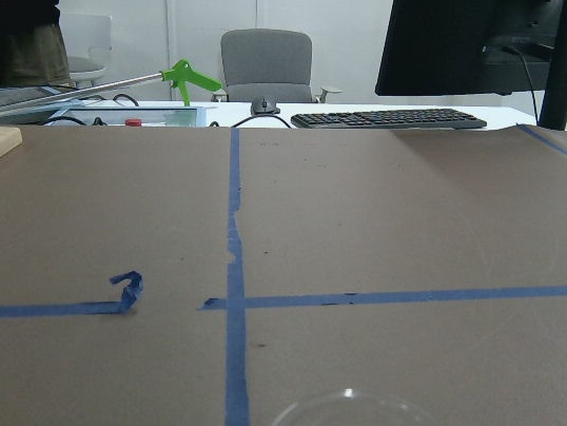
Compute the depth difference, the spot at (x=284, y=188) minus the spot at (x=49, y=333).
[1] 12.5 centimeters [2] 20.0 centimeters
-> [2] 20.0 centimeters
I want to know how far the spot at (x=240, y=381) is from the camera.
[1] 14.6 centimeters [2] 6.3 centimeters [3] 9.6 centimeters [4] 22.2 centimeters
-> [4] 22.2 centimeters
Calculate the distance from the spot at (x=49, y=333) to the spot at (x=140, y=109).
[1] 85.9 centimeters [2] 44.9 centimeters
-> [1] 85.9 centimeters
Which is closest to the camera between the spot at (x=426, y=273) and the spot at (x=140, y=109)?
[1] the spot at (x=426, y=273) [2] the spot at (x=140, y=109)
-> [1] the spot at (x=426, y=273)
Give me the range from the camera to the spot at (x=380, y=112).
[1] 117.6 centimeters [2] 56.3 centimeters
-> [1] 117.6 centimeters
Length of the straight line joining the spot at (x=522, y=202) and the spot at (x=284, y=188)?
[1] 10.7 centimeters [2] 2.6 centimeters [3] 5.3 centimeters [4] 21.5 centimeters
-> [4] 21.5 centimeters
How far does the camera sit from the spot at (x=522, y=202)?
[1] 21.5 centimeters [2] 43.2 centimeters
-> [2] 43.2 centimeters
